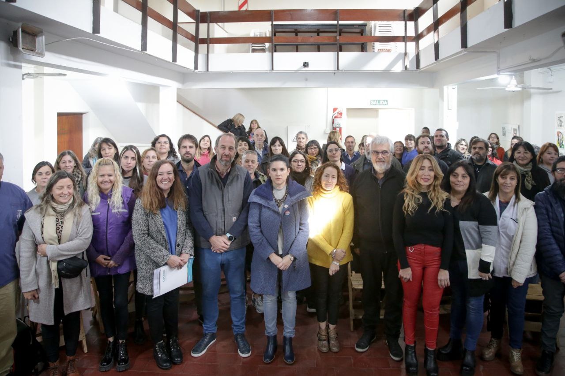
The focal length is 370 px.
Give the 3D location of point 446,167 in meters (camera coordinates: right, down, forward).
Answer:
(1.69, -0.21, 3.84)

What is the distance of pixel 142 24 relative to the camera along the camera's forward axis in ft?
18.6

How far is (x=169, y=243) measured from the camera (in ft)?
9.29

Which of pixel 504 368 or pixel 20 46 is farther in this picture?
pixel 20 46

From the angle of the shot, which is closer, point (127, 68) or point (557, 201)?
point (557, 201)

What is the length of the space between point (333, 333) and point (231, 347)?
0.88 meters

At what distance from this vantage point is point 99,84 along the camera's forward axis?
7398 millimetres

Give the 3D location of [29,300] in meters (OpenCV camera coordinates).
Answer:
(-1.80, 0.80, 2.63)

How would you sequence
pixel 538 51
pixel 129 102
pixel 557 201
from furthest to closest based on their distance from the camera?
pixel 129 102, pixel 538 51, pixel 557 201

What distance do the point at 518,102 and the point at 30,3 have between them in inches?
387

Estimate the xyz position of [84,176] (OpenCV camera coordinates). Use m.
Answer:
(-1.86, -0.11, 3.49)

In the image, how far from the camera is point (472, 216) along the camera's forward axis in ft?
8.77

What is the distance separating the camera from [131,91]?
771 cm

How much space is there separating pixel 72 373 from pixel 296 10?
6.97 metres

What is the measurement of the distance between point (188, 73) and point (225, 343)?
250 inches

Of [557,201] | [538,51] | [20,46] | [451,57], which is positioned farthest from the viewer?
[451,57]

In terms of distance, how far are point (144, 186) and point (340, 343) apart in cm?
209

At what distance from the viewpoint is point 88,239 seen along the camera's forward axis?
104 inches

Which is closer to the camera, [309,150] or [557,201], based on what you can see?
[557,201]

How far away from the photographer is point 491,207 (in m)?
2.66

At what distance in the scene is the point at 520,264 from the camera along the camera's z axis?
8.76ft

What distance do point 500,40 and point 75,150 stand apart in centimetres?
834

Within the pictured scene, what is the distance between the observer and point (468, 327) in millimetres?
2764
